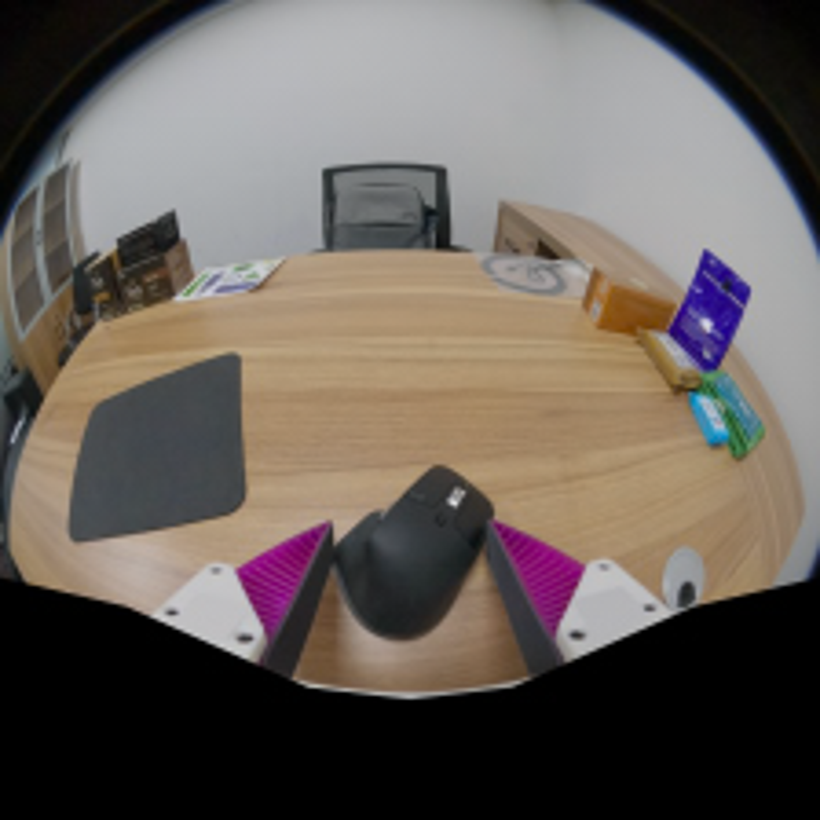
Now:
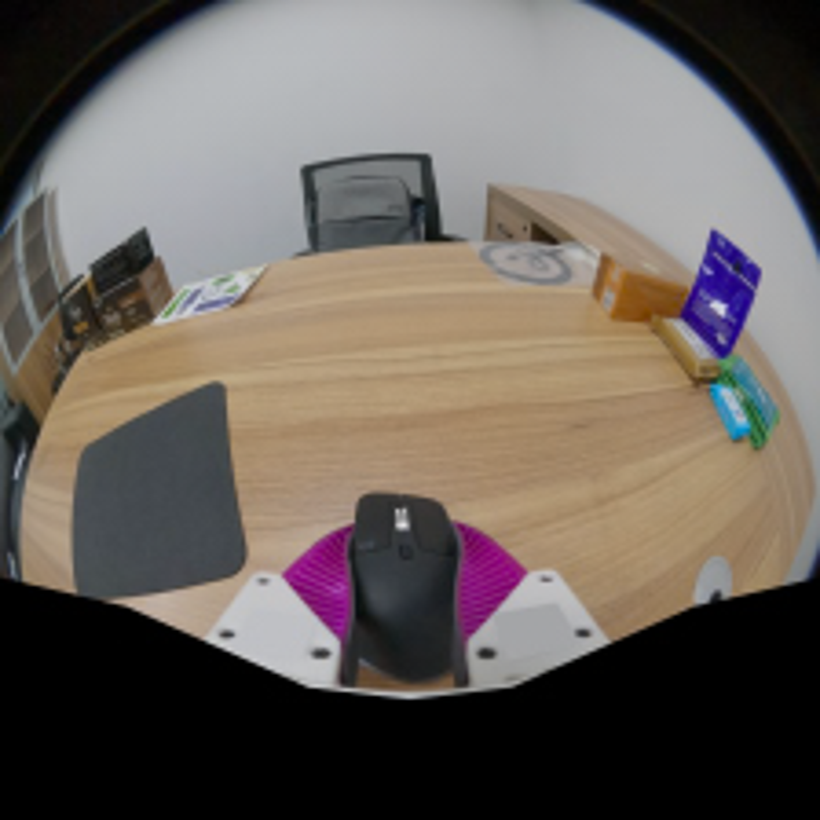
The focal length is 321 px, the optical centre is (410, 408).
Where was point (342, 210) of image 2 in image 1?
[358, 214]
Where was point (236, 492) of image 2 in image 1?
[242, 443]
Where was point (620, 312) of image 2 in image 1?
[606, 323]
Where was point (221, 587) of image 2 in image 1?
[217, 525]
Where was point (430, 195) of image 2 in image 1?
[442, 207]
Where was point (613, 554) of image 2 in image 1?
[577, 526]
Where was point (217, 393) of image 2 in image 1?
[233, 362]
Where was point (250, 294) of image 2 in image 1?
[268, 282]
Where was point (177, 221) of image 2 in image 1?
[197, 209]
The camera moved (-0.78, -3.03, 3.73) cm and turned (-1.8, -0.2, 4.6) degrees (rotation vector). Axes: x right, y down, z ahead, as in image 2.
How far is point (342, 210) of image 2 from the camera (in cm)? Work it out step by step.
Match in image 1: (358, 214)
Lens distortion: too large to triangulate
Depth by eye ≈ 76.3 cm
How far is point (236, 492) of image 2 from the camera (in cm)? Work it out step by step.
Match in image 1: (242, 443)
Lens distortion: too large to triangulate
Depth by eye ≈ 21.5 cm
